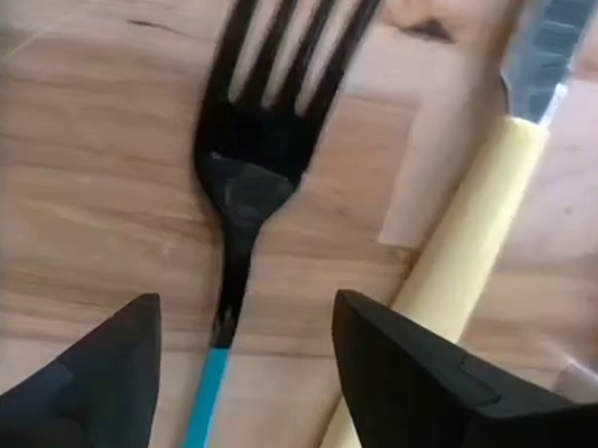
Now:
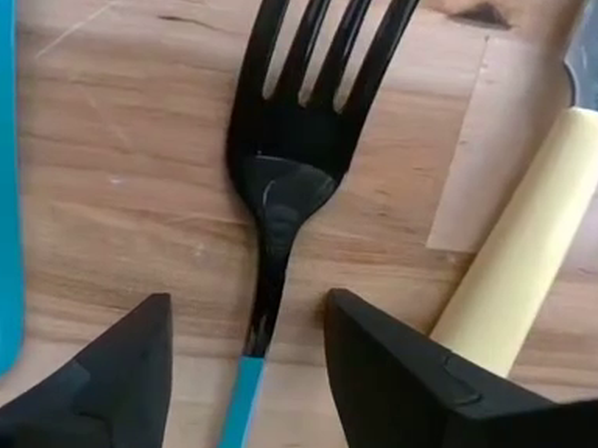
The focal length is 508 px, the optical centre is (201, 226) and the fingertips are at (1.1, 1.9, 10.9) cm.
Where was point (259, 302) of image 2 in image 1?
[224, 296]
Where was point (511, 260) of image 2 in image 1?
[452, 255]
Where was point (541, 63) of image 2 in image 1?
[480, 74]
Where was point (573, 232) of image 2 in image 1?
[506, 232]
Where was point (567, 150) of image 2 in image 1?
[501, 154]
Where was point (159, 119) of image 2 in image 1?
[128, 120]
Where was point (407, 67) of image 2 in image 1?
[363, 76]
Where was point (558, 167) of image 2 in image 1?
[493, 170]
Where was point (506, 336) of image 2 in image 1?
[447, 323]
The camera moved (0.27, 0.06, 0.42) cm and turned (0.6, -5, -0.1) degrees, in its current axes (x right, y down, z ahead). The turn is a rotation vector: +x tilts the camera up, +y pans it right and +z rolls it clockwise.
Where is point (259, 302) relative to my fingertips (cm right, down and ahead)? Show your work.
Match in image 1: (224, 296)
Lens distortion: small
Without the rotation = (224, 296) rotated by (-0.6, 5, 0.1) degrees = (269, 302)
Disparity in x = 269 - 259 = 10 px
Pixels from centre = 269 - 201 = 68 px
Depth = (focal length × move right - pixels from centre × move ahead) / disparity = (508 × 0.27 - 68 × 0.42) / 10 = (137.16 - 28.56) / 10 = 108.6 / 10 = 10.9 cm
Right of the camera = (x - centre x) × depth / focal length = (259 - 201) × 10.9 / 508 = 1.2 cm
Down from the camera = (y - centre y) × depth / focal length = (302 - 226) × 10.9 / 508 = 1.6 cm
Offset = (right, down, depth) - fingertips = (1.2, 1.6, 10.9) - (1.1, 1.9, 10.9) = (0.1, -0.3, 0.0) cm
Between the fingers? yes
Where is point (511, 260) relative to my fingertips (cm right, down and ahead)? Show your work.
Match in image 1: (452, 255)
Lens distortion: small
Without the rotation = (452, 255) rotated by (-0.6, 5, 0.1) degrees = (510, 262)
Disparity in y = 262 - 260 = 2 px, too small to triangulate
Estimated depth ≈ 10.4 cm
Right of the camera = (x - centre x) × depth / focal length = (511 - 201) × 10.4 / 508 = 6.3 cm
Down from the camera = (y - centre y) × depth / focal length = (260 - 226) × 10.4 / 508 = 0.7 cm
Offset = (right, down, depth) - fingertips = (6.3, 0.7, 10.4) - (1.1, 1.9, 10.9) = (5.2, -1.2, -0.5) cm
Between the fingers? no
